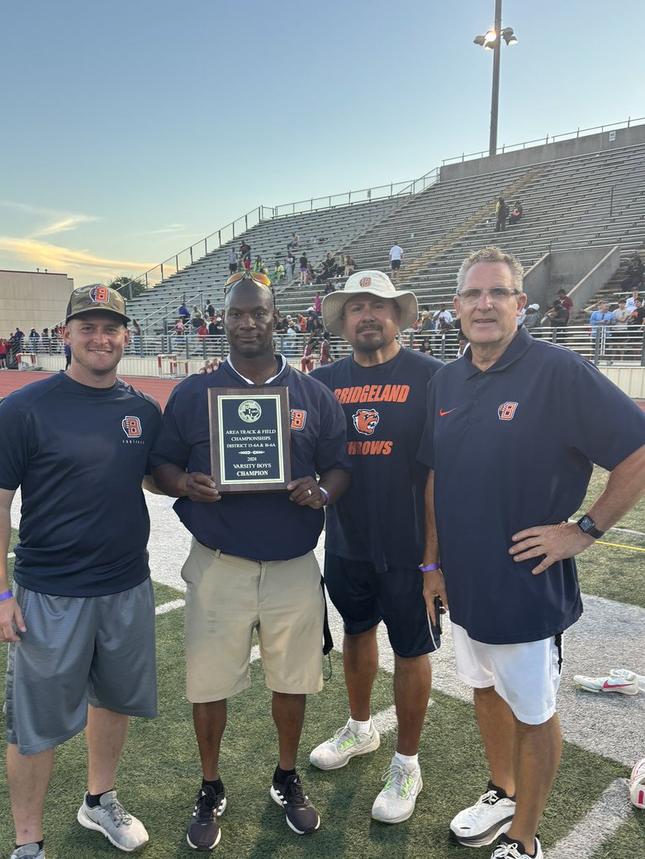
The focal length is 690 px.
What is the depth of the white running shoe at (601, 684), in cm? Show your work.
Opposite edges: (573, 679), (638, 683)
Real span across the line of sight ≈ 33.6 cm
Span in pixels = √((638 - 573)² + (683 - 679)²) = 65 px
Distance = focal length × real span / span in pixels = 690 × 33.6 / 65 = 356.7 cm
